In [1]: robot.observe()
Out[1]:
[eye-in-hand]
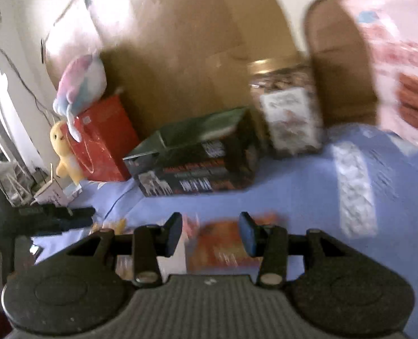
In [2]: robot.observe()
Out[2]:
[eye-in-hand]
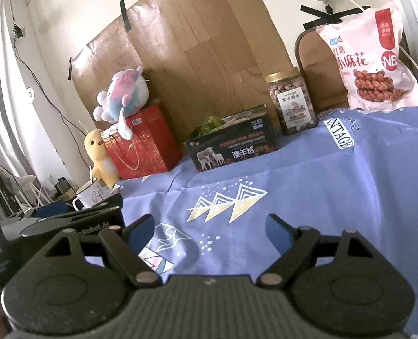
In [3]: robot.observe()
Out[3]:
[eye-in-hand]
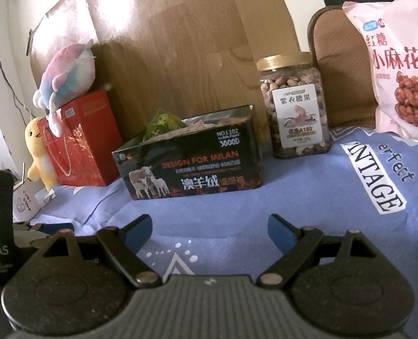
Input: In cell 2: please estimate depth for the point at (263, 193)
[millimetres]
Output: 321 millimeters.
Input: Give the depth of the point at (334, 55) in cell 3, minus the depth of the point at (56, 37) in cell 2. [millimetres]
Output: -311 millimeters.
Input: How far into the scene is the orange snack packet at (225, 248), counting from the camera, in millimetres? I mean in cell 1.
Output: 191 millimeters.
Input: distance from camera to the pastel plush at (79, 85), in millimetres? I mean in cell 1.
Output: 379 millimeters.
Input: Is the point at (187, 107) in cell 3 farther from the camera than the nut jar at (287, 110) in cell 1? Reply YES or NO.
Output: YES.
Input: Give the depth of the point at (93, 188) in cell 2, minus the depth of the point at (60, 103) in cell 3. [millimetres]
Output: 219 millimeters.
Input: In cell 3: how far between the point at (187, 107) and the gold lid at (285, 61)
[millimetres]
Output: 225 millimeters.
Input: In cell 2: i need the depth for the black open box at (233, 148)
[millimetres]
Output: 459 millimeters.
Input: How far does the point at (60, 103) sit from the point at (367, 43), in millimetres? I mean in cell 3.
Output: 572 millimeters.
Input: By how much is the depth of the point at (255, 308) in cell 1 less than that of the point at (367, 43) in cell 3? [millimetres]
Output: 172 millimeters.
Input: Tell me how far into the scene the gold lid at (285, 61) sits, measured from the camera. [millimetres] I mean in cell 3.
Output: 251 millimeters.
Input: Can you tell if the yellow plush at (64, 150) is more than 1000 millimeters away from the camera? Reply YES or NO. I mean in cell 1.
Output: NO.
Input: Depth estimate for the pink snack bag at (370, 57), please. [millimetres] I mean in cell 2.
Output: 296 millimeters.
